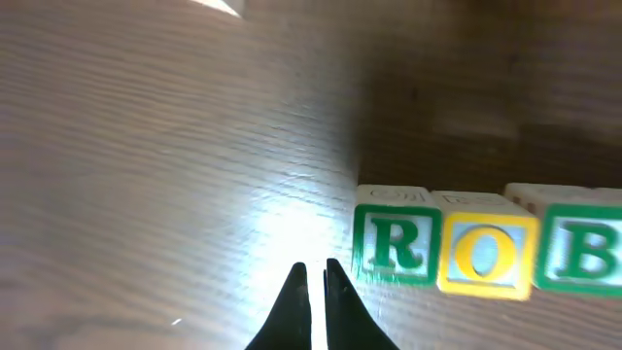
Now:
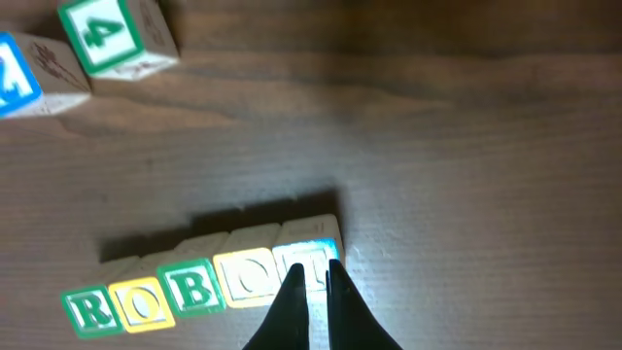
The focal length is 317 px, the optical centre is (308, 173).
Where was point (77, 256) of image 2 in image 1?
[330, 166]
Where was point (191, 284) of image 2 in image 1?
[596, 245]
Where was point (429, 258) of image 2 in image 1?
out of view
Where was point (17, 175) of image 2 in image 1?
[300, 32]
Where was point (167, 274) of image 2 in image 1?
[561, 220]
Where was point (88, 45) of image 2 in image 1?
out of view
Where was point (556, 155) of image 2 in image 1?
out of view
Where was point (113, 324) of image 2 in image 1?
[422, 271]
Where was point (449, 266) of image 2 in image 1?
out of view
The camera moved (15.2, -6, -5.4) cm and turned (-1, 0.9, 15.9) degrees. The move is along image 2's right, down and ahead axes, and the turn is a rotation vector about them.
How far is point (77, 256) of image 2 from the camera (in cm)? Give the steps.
Match in image 1: (330, 166)
Lens distortion: small
Without the rotation = (330, 166) rotated by (1, -0.9, -15.9) degrees = (322, 155)
Shift in x = 322 - 77 = 245 px
Pixels from centre = 322 - 308 = 14 px
Depth = (focal length · move right - pixels from centre · move ahead) / shift = (317 · 15.2 - 14 · (-5.4)) / 245 = (4818.4 - (-75.6)) / 245 = 4894 / 245 = 20.0 cm
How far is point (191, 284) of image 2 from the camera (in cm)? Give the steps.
Match in image 1: (596, 245)
Lens distortion: small
Without the rotation = (596, 245) rotated by (1, -0.9, -15.9) degrees = (594, 159)
Shift in x = 594 - 191 = 403 px
Pixels from centre = 594 - 308 = 286 px
Depth = (focal length · move right - pixels from centre · move ahead) / shift = (317 · 15.2 - 286 · (-5.4)) / 403 = (4818.4 - (-1544.4)) / 403 = 6362.8 / 403 = 15.8 cm
